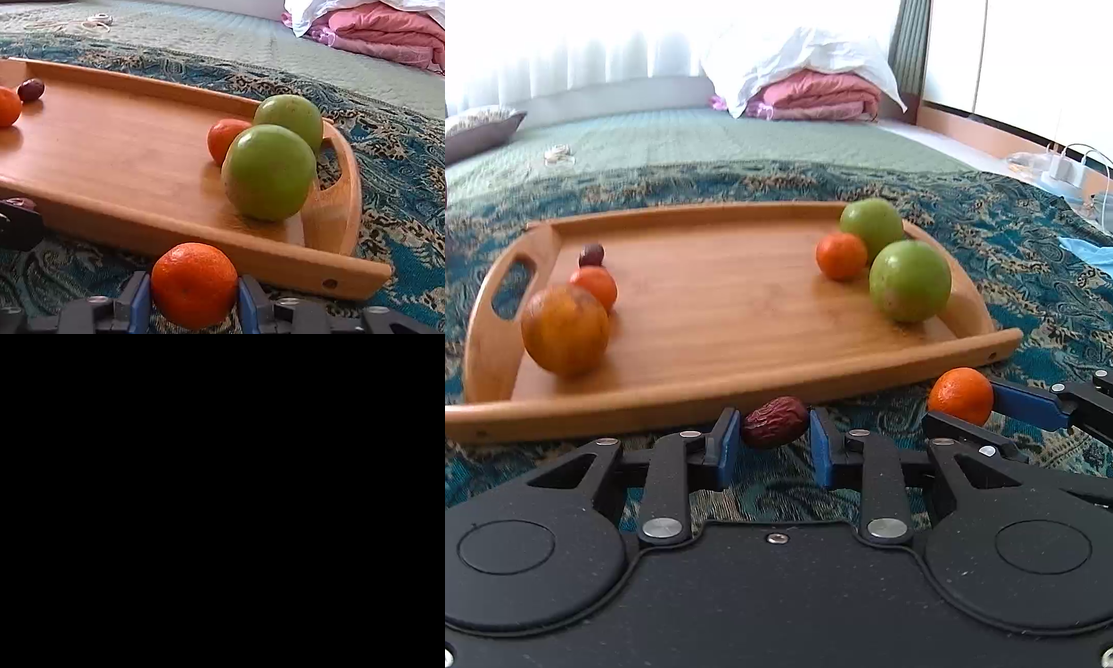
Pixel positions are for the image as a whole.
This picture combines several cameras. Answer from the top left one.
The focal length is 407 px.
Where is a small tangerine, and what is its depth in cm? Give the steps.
Position in the image: (195, 285)
Endpoints: (188, 329), (198, 243)
Span in the image = sqrt((198 - 188)^2 + (329 - 243)^2) = 87 px
Real span ≈ 3.1 cm
Depth = focal length * real span / span in the image = 407 * 3.1 / 87 = 14.5 cm
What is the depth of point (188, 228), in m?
0.20
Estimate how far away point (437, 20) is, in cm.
113.5
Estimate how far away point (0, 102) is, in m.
0.29
